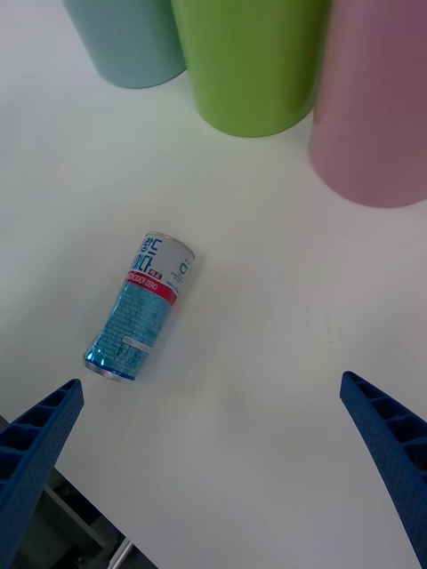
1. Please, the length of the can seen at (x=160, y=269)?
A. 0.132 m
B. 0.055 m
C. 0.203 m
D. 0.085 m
A
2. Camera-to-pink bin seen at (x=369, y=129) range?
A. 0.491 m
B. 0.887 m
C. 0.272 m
C
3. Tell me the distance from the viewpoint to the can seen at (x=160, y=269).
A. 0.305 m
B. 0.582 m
A
